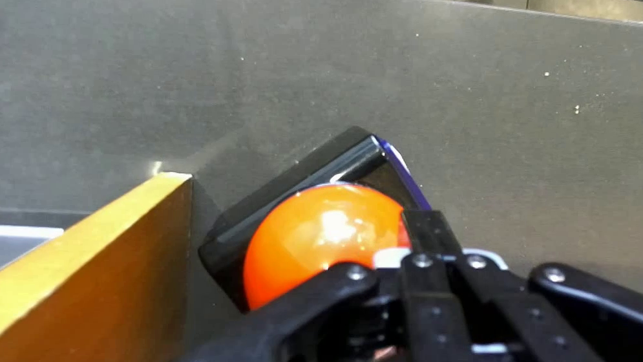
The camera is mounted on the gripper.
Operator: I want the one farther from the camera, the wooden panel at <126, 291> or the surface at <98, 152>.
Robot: the surface at <98, 152>
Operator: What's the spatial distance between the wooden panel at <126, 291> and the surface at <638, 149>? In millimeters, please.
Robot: 320 millimeters
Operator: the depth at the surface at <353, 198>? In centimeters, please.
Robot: 20.2 centimeters
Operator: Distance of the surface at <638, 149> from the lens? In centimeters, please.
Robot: 31.0 centimeters
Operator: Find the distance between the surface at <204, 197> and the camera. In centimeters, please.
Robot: 30.6 centimeters
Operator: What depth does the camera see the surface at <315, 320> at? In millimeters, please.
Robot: 102 millimeters
